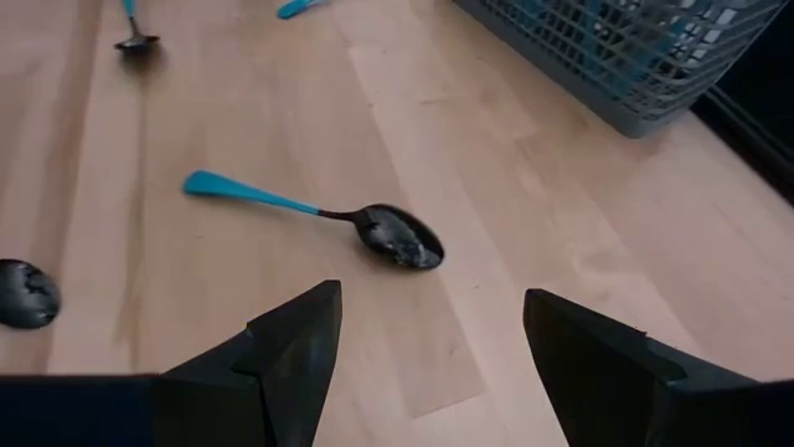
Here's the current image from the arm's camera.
Which of the blue handle seen at (205, 184) or the spoon seen at (392, 231) is nearest the gripper's fingertips? Return JSON. Answer: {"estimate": "spoon"}
